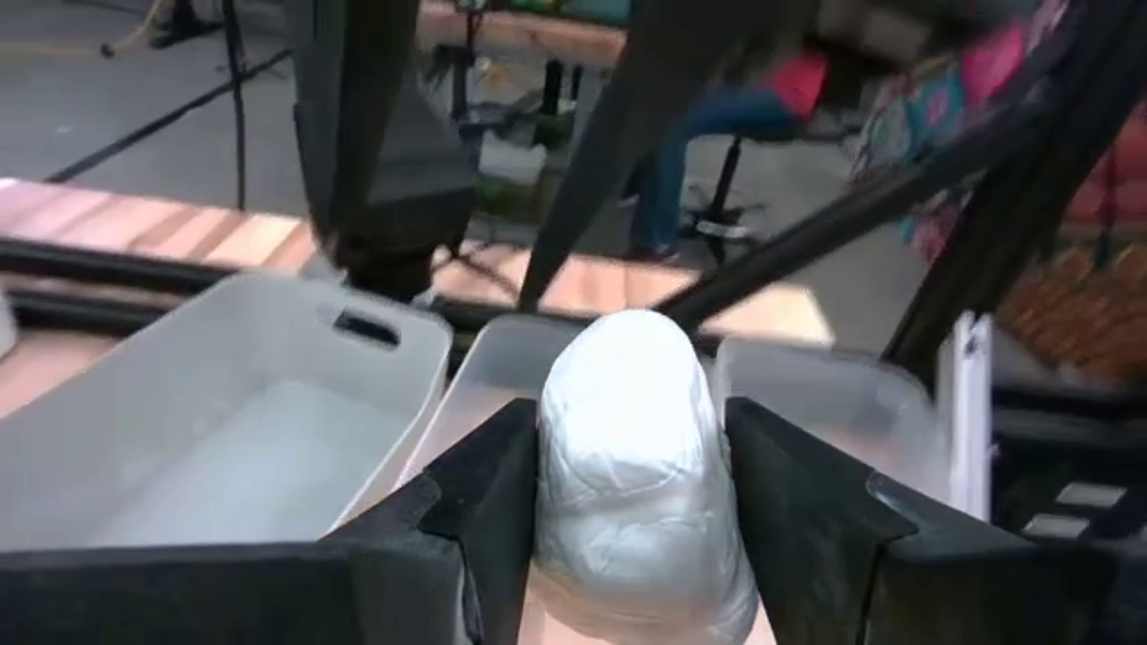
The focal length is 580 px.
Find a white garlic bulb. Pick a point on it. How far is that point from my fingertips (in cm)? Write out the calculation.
Where the fingertips would meet: at (633, 430), depth ≈ 11.0 cm
White garlic bulb: at (631, 461), depth ≈ 8.7 cm
Ahead = object depth − fingertip depth = 8.7 − 11.0 = -2.3 cm
Right of the fingertips ≈ -0.2 cm
Down from the fingertips ≈ 0.1 cm
Total distance = √(ahead² + right² + down²) = √((-2.3)² + (-0.2)² + 0.1²) = 2.3 cm
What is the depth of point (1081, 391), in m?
0.454
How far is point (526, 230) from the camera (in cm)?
173.6
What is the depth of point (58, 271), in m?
0.420
